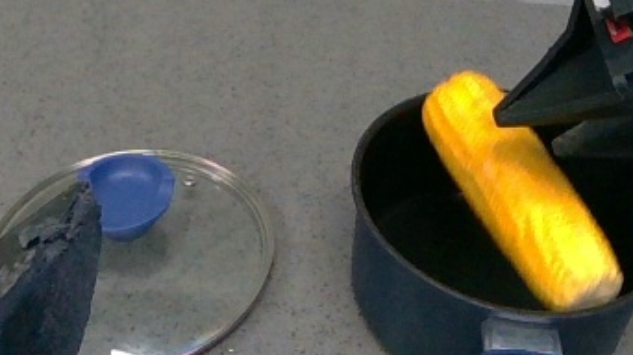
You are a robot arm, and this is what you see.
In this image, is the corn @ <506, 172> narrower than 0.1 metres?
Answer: Yes
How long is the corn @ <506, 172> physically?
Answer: 13.0 centimetres
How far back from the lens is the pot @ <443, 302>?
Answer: 33.3 centimetres
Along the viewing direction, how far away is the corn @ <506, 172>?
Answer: 35.5 centimetres
